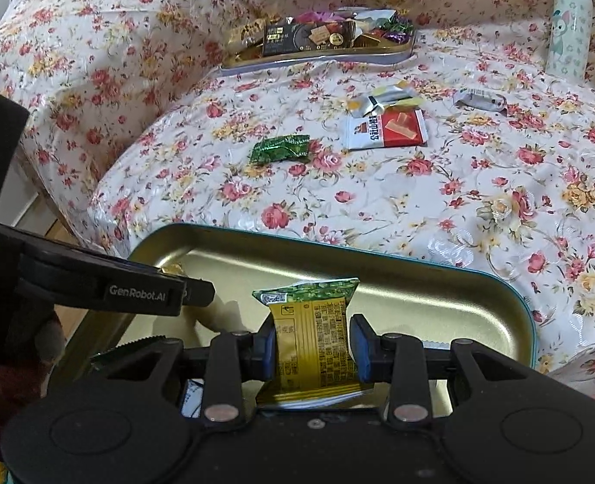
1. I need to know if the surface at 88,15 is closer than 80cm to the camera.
Yes
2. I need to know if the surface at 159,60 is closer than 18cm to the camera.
No
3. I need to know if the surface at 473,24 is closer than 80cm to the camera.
Yes
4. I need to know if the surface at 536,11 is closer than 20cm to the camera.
No
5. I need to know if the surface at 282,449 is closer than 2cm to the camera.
No
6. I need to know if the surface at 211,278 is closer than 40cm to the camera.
Yes
